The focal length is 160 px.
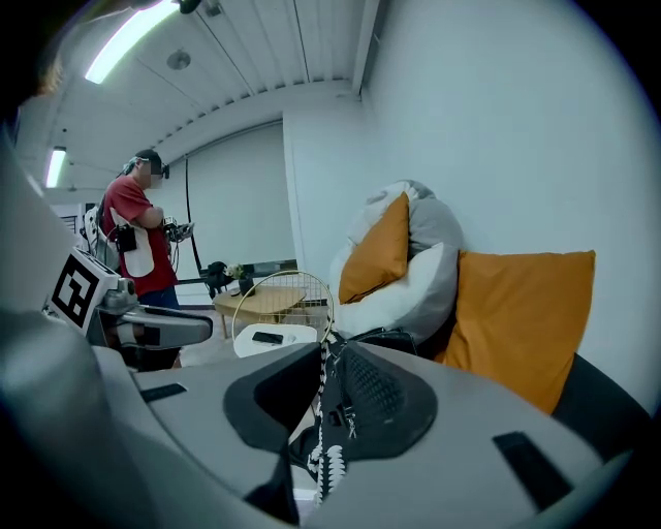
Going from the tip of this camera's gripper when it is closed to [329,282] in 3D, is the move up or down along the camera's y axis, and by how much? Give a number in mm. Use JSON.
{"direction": "down", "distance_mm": 55}

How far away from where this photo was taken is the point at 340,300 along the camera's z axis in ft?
2.767

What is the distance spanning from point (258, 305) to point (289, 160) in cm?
155.5

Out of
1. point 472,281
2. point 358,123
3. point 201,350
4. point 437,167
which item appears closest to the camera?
point 472,281

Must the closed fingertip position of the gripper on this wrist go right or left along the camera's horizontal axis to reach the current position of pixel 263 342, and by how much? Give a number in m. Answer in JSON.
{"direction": "left", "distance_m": 0.309}

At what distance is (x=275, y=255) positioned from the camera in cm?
196.1

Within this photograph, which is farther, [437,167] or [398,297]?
[437,167]

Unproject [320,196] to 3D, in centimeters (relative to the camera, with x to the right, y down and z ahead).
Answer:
(-11.5, -75.4, 161.6)

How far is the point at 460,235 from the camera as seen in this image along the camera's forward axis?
1.326 feet

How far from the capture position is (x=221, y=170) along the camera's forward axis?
170.2cm

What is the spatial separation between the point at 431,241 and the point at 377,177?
1412 millimetres

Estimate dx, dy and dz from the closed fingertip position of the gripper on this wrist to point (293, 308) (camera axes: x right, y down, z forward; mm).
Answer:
(-262, 254, 979)

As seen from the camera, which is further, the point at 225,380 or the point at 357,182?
the point at 357,182

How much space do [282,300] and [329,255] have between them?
0.794 metres

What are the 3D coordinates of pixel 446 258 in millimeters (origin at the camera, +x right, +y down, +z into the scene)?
(313, -19, 367)

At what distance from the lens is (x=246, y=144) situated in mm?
1621

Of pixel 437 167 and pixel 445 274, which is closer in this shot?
pixel 445 274

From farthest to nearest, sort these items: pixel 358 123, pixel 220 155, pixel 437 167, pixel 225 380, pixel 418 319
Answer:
pixel 220 155 → pixel 358 123 → pixel 437 167 → pixel 418 319 → pixel 225 380

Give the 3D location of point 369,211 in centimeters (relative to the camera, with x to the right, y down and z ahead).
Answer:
(21.1, -30.3, 82.7)

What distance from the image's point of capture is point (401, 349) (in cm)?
36.8

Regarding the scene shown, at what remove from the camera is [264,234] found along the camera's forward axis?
1894 millimetres

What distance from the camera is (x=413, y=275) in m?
0.407

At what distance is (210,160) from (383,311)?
2.807m

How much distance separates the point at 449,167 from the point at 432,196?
0.207 m

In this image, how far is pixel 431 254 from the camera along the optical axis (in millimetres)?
394

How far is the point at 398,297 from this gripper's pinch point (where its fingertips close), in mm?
384

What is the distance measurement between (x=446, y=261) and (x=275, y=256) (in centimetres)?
191.0
